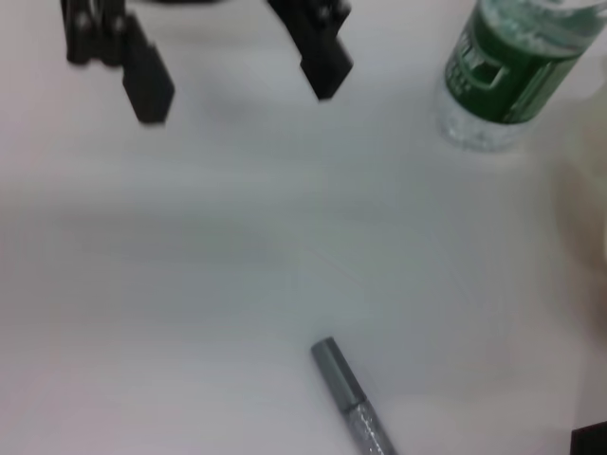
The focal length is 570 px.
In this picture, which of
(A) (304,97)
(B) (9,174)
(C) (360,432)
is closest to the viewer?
(C) (360,432)

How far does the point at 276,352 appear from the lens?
10.70 inches

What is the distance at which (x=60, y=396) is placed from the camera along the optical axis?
0.820 ft

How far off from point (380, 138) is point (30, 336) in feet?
0.691

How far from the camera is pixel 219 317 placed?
276mm

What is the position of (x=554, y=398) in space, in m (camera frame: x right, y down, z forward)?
(0.118, 0.082, 0.280)

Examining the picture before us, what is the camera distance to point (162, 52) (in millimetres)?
347

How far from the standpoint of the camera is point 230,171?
31.5cm

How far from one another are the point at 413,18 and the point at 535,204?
15.2 centimetres

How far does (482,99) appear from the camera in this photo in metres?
0.306

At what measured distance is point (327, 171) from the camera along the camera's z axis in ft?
1.060

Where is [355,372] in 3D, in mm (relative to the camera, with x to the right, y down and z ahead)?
(21, 68, 272)

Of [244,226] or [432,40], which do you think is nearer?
[244,226]

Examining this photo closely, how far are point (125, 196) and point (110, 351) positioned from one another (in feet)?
0.267

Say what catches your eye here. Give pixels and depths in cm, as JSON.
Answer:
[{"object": "bottle", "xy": [513, 66], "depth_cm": 28.2}]

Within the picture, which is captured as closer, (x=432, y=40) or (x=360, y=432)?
(x=360, y=432)

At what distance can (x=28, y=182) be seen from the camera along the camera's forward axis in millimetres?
295

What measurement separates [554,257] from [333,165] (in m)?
0.131
